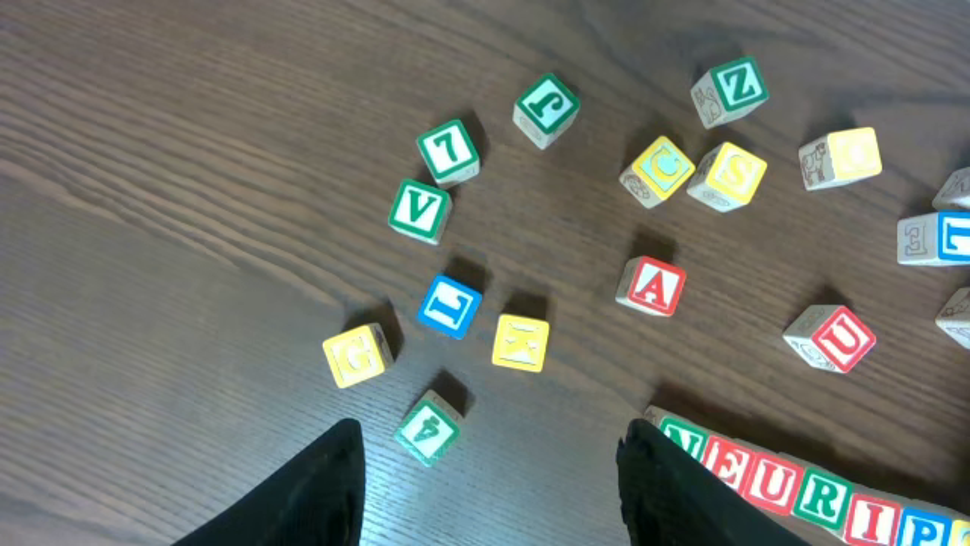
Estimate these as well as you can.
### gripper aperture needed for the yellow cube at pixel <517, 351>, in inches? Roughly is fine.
1 inch

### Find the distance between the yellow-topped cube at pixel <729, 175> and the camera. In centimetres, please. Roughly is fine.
30 centimetres

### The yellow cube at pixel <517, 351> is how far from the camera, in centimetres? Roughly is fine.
29 centimetres

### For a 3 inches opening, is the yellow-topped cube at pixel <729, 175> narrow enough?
Yes

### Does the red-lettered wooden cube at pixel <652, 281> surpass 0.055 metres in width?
No

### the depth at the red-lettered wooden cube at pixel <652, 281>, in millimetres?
296 millimetres

